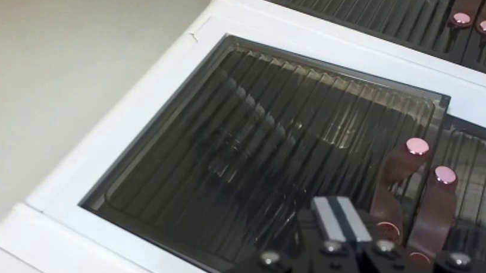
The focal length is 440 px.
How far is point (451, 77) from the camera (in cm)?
37.1
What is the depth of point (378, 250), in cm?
12.9
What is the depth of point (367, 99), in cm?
35.3
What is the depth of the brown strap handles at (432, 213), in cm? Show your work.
Real size ≈ 2.1 cm
Opposite edges: (418, 209), (452, 219)
Size in the image = √((452 − 418)² + (219 − 209)²) = 35 px
Depth = focal length × real size / size in the image = 440 × 2.1 / 35 = 26.4 cm
